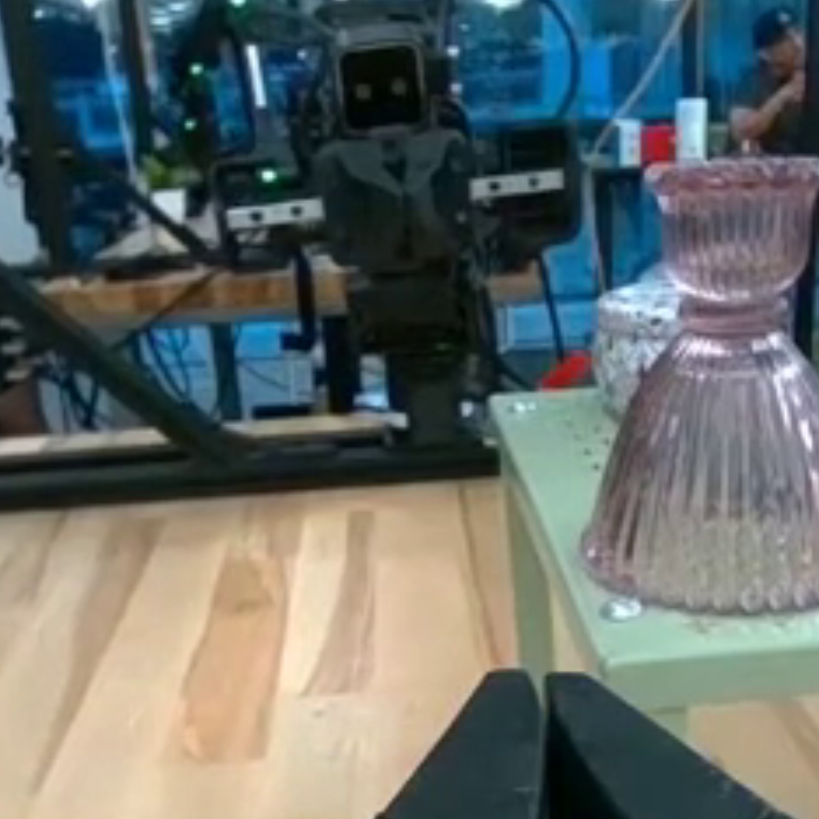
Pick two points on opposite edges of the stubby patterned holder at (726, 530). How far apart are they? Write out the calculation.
Physical size ~ 9.6 cm
Edge pixels: (728, 159), (728, 610)
Size in pixels = 610 - 159 = 451 px
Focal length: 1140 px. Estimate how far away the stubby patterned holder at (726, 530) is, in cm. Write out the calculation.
Distance = focal length * physical size / size in pixels = 1140 * 9.6 / 451 = 24.3 cm
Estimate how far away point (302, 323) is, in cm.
180.5
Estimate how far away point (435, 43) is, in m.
0.584
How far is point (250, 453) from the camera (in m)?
0.766
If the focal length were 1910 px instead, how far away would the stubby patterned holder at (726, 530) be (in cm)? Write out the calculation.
Distance = focal length * physical size / size in pixels = 1910 * 9.6 / 451 = 40.7 cm
